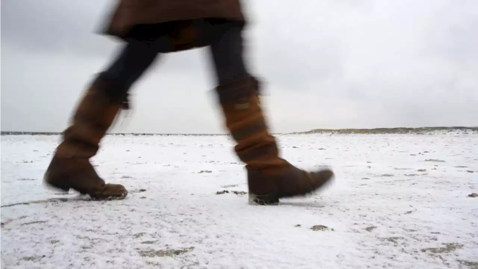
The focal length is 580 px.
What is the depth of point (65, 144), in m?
1.97
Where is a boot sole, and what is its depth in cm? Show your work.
Location: (276, 197)
Edges: (248, 203), (334, 180)
Apparent span = sqrt((334 - 248)^2 + (203 - 180)^2) = 89 px
Physical span: about 29.0 cm
Depth = focal length * physical span / apparent span = 580 * 29.0 / 89 = 189.0 cm
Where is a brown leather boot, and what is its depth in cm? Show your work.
Location: (263, 148)
Edges: (224, 85), (292, 196)
Apparent span = sqrt((292 - 224)^2 + (196 - 85)^2) = 130 px
Physical span: about 41.9 cm
Depth = focal length * physical span / apparent span = 580 * 41.9 / 130 = 186.9 cm
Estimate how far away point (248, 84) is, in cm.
185.9
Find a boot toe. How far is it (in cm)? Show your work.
Location: (111, 192)
Edges: (90, 195), (127, 190)
Apparent span = sqrt((127 - 90)^2 + (195 - 190)^2) = 37 px
Physical span: about 13.0 cm
Depth = focal length * physical span / apparent span = 580 * 13.0 / 37 = 203.8 cm
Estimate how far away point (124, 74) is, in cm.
194.7
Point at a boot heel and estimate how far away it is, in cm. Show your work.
Location: (263, 200)
Edges: (249, 199), (278, 200)
Apparent span = sqrt((278 - 249)^2 + (200 - 199)^2) = 29 px
Physical span: about 9.6 cm
Depth = focal length * physical span / apparent span = 580 * 9.6 / 29 = 192.0 cm
